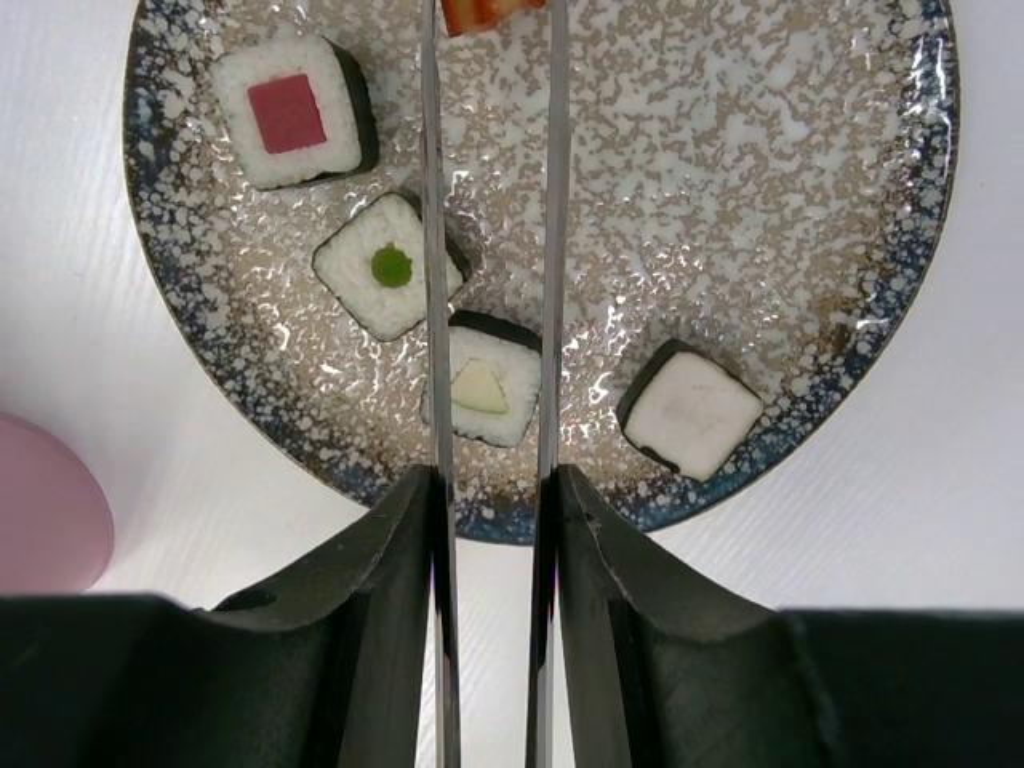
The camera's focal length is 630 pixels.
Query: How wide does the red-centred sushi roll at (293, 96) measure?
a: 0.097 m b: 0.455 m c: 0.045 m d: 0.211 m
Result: c
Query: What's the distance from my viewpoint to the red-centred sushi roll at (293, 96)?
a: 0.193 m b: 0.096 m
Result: a
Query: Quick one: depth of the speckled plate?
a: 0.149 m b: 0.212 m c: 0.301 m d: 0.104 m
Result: b
